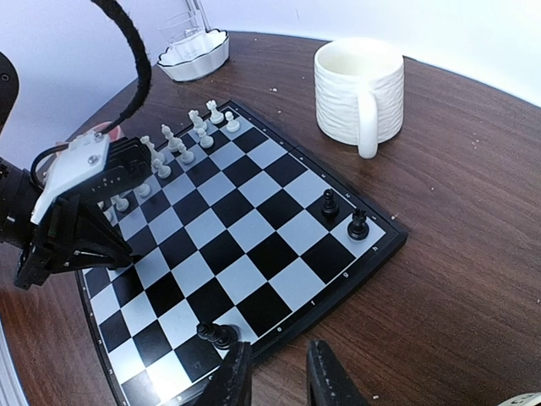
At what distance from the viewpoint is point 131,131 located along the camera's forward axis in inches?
16.34

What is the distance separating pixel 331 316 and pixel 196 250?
5.02 inches

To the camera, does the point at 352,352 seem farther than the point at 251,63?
No

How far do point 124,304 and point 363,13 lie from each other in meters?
0.531

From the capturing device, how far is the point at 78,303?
253 mm

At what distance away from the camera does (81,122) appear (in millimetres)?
531

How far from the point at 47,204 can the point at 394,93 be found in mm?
307

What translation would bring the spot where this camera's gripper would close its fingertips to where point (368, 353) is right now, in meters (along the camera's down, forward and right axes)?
(0.057, 0.091, 0.067)

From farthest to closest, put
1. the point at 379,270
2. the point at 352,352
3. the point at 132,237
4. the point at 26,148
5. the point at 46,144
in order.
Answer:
the point at 46,144, the point at 26,148, the point at 132,237, the point at 379,270, the point at 352,352

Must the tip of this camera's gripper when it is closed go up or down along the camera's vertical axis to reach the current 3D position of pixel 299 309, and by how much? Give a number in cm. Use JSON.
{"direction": "down", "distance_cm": 2.4}

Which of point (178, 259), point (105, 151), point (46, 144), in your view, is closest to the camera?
point (105, 151)

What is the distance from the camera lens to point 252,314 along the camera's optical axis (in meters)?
0.202

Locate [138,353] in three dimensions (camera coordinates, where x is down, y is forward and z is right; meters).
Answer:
(0.128, 0.197, -0.114)

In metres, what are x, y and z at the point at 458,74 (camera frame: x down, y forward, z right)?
(-0.190, 0.344, 0.279)

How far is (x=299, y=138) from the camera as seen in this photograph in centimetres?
32.2

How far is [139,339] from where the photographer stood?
8.04 inches

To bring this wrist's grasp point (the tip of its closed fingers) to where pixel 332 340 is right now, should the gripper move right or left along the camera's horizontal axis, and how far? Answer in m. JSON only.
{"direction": "right", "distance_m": 0.042}

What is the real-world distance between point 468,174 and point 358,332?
7.62 inches

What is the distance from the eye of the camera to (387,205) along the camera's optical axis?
25.0 centimetres

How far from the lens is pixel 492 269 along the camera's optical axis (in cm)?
19.1

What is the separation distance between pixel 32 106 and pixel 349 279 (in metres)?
0.651

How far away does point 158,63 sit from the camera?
455 millimetres

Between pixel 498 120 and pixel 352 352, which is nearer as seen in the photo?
pixel 352 352

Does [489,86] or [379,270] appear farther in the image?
[489,86]

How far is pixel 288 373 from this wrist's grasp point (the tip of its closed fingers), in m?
0.119

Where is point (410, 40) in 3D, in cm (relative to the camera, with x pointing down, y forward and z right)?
(-26.2, 38.3, 22.2)

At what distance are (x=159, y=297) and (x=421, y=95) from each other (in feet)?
1.260
